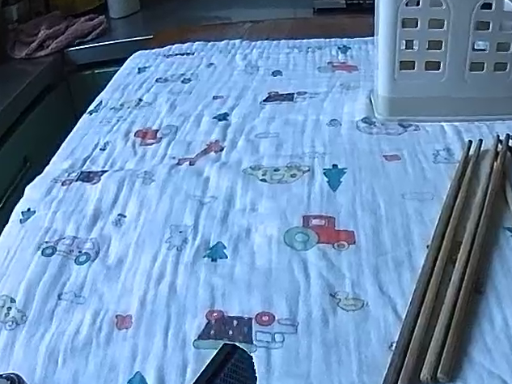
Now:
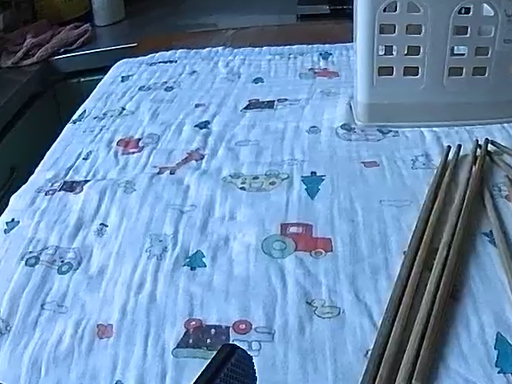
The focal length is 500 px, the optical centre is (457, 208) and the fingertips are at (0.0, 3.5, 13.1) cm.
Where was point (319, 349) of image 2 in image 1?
[343, 341]
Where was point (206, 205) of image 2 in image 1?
[227, 196]
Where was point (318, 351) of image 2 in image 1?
[342, 343]
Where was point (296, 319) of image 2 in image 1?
[319, 311]
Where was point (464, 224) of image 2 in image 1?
[487, 218]
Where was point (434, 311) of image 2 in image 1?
[459, 304]
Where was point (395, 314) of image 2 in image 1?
[420, 307]
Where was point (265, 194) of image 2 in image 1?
[286, 186]
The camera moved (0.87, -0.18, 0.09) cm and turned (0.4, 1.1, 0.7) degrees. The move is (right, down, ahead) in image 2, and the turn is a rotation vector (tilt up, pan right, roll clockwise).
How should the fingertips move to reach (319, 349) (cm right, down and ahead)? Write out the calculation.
In image 1: (343, 341)
Lens distortion: too large to triangulate
Estimated depth ≈ 24.9 cm
Right of the camera ≈ -7.2 cm
Down from the camera ≈ 7.4 cm
Offset = (right, down, depth) - fingertips = (-7.2, 7.4, 24.9) - (0.0, 3.5, 13.1) = (-7.2, 3.9, 11.8) cm
Would the fingertips close on that exact spot? no
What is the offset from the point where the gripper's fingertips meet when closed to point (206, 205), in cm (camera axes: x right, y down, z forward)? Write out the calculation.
In image 1: (227, 196)
Lens distortion: too large to triangulate
Estimated depth ≈ 32.8 cm
Right of the camera ≈ -18.1 cm
Down from the camera ≈ -0.2 cm
Offset = (right, down, depth) - fingertips = (-18.1, -0.2, 32.8) - (0.0, 3.5, 13.1) = (-18.1, -3.7, 19.7) cm
Would the fingertips close on that exact spot? no
